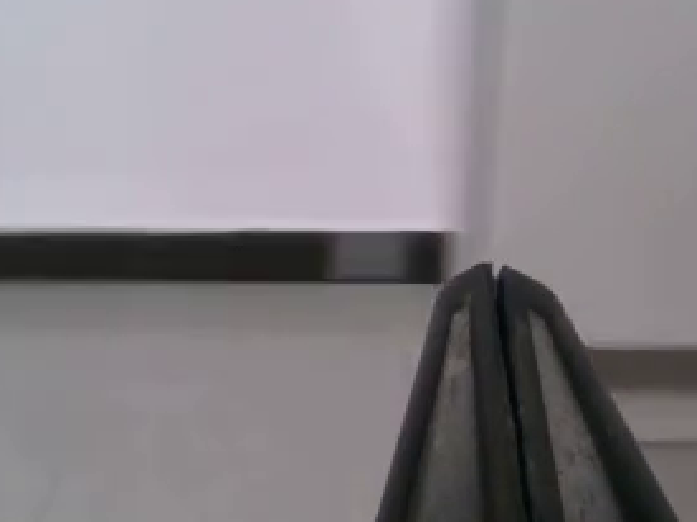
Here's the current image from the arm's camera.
(1) Work out whether the cabinet located at <685, 92> or the surface at <254, 439> is the more distant one.
Solution: the surface at <254, 439>
(2) Report the depth value at the surface at <183, 216>. (in cm)
Solution: 104.2 cm
(3) depth from camera for the surface at <424, 39>
(in cm)
Solution: 89.9 cm
(4) distance from the surface at <424, 39> to the cabinet located at <685, 92>, in cm?
Solution: 35.0 cm
(5) Which of these is closer to the viewer: the surface at <272, 173> or the surface at <145, 513>?
Solution: the surface at <145, 513>
(6) Tell me how far into the scene the surface at <31, 290> sits, measured from the camera. (in cm)
Solution: 107.3 cm
(7) Find the distance between the surface at <89, 437> and the camera. (in cm)
Solution: 88.8 cm
